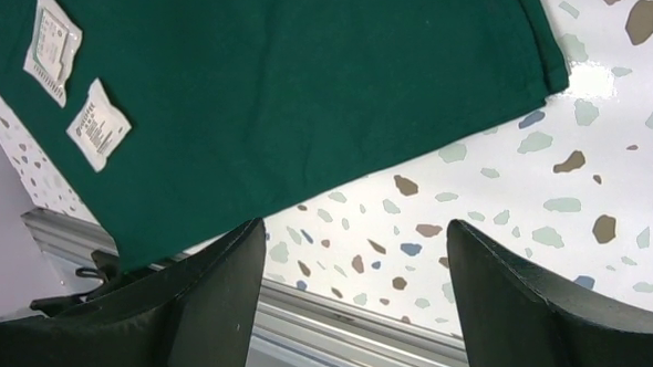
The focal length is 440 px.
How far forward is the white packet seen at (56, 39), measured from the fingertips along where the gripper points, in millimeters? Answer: 295 millimeters.
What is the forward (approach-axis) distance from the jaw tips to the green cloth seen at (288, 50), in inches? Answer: 7.0 inches.
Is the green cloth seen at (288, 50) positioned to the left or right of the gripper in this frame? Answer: Left.
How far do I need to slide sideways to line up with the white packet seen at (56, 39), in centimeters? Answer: 29.9 centimeters left.
